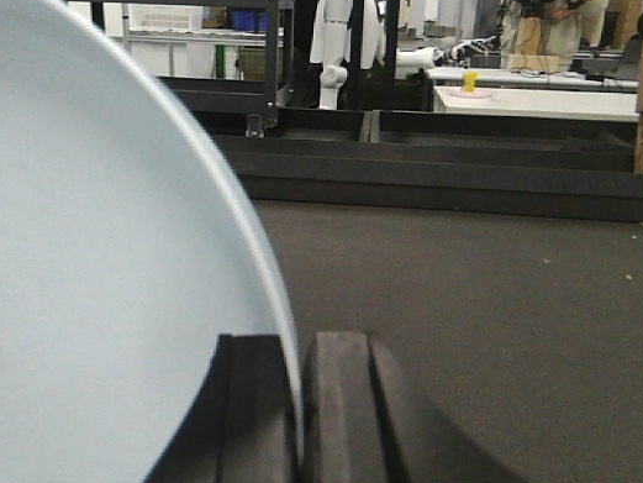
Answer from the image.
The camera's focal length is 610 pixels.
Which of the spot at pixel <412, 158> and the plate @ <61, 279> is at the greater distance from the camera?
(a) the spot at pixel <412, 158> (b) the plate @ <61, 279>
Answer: (a)
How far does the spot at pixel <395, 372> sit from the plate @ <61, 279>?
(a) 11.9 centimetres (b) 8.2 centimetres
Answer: (b)
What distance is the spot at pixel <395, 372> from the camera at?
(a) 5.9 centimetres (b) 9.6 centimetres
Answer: (b)
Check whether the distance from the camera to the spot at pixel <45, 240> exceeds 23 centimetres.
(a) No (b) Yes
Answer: (a)
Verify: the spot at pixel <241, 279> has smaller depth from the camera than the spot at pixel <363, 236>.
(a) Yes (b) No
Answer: (a)
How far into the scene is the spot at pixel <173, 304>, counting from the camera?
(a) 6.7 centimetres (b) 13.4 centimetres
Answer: (b)
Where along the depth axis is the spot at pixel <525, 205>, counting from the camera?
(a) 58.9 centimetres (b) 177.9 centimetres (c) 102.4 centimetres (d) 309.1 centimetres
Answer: (c)
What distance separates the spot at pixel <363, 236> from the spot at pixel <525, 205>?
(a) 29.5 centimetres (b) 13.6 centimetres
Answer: (a)
